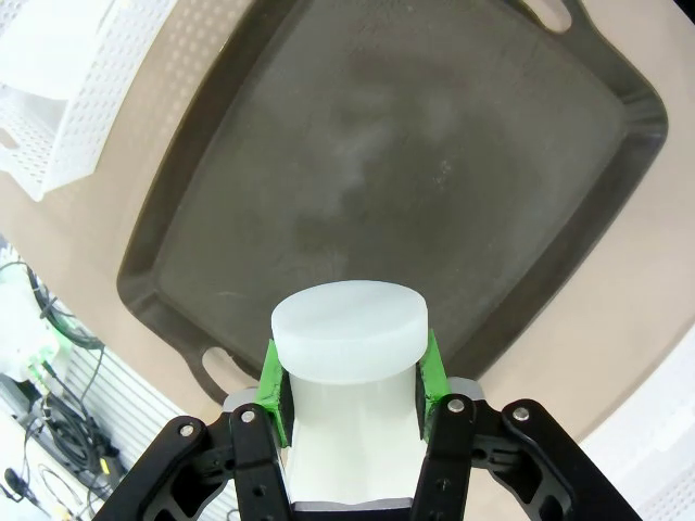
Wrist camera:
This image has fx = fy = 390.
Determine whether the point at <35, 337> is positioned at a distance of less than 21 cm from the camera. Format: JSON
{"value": false}
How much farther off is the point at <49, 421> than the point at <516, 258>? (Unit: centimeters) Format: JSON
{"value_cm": 37.6}
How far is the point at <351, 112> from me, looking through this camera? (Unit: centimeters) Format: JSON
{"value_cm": 25.2}
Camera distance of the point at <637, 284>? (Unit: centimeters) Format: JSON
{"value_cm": 25.7}
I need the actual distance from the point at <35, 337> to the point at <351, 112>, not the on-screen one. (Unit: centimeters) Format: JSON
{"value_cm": 63.9}
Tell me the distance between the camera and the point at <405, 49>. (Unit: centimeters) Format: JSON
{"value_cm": 23.1}
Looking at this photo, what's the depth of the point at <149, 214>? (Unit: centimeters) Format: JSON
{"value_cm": 27.6}
